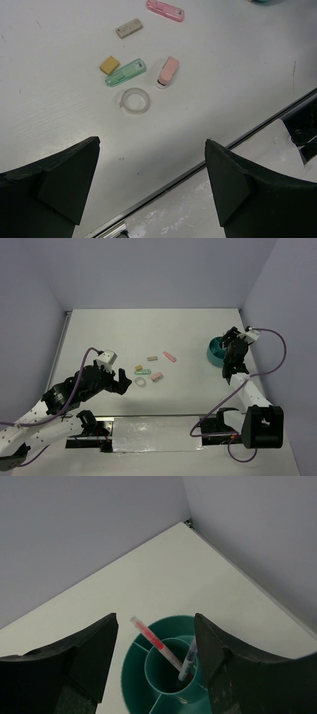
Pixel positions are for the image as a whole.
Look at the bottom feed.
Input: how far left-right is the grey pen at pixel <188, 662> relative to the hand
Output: 0.034 metres right
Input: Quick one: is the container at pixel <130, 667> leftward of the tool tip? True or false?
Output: true
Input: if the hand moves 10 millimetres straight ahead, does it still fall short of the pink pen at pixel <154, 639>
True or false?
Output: true
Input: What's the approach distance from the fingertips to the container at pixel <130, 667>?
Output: 0.014 metres
